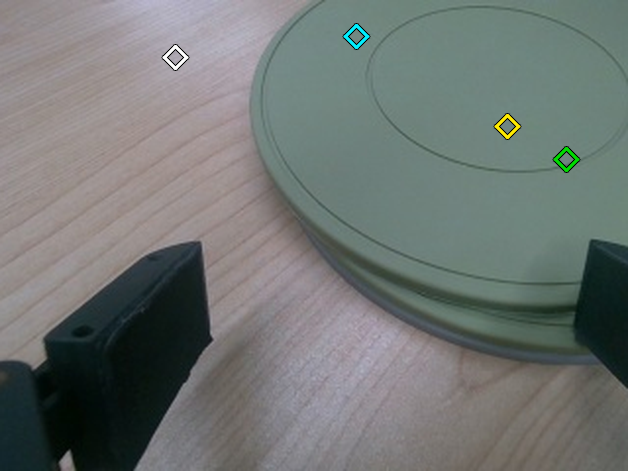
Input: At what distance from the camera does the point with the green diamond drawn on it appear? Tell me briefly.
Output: I'd say 11.4 cm.
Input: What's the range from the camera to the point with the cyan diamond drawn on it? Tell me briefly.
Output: Around 15.3 cm.
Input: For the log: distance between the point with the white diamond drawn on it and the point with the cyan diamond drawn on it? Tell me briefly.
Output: 7.7 cm
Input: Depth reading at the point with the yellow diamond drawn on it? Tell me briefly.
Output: About 11.5 cm.
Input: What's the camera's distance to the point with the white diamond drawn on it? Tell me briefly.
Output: Estimated at 18.0 cm.
